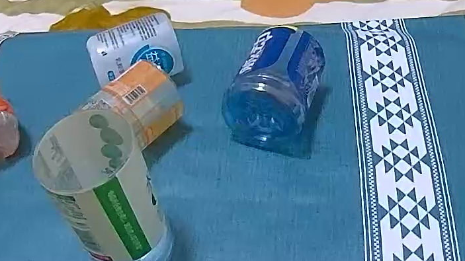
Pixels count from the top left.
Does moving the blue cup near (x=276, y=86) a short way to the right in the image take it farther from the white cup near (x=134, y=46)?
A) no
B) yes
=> B
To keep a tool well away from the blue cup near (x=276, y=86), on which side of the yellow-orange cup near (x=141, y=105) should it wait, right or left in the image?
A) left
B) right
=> A
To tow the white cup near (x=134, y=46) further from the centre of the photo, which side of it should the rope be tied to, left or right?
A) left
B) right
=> A
